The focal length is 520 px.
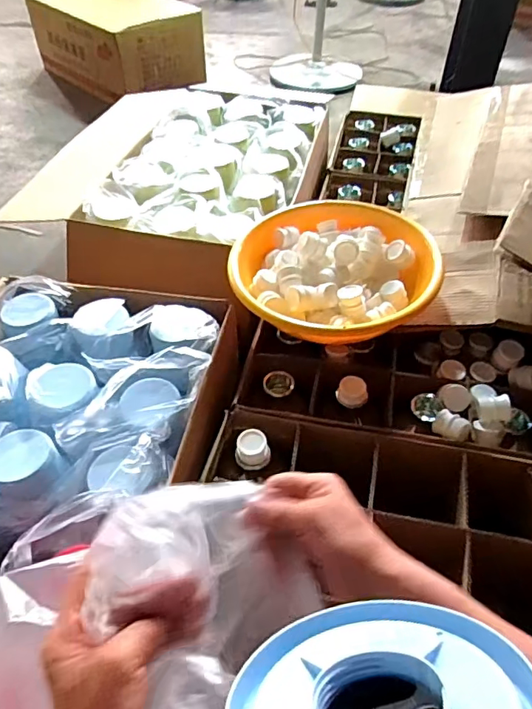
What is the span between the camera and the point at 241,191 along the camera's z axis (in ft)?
3.763

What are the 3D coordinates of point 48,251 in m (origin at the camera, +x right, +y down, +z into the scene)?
(-0.600, -0.284, 1.422)

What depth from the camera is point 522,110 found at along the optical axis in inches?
46.97

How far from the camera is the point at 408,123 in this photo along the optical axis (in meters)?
1.465

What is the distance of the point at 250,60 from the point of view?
240.3 cm

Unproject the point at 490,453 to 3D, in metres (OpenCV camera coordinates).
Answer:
(0.324, 0.143, 0.745)

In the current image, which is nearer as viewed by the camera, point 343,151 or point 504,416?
point 504,416

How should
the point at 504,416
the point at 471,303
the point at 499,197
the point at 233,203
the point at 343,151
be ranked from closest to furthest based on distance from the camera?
the point at 504,416, the point at 471,303, the point at 499,197, the point at 233,203, the point at 343,151

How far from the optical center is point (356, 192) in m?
1.245

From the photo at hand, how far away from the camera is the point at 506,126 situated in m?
1.178

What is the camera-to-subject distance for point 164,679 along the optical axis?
310 mm

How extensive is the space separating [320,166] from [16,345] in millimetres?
918

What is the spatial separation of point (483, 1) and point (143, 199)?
4.616 feet

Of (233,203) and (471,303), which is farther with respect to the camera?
(233,203)

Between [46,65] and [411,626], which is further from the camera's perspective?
[46,65]

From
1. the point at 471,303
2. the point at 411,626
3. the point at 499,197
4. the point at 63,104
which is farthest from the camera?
the point at 63,104

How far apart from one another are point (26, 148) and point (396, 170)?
4.412ft

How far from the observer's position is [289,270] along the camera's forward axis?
0.920 m

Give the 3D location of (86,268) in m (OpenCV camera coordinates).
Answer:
(-0.370, -0.177, 1.061)

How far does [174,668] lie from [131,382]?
1.671 feet

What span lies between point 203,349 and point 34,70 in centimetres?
216.7

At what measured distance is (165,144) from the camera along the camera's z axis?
131.0 cm

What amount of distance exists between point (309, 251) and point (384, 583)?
67.3 cm
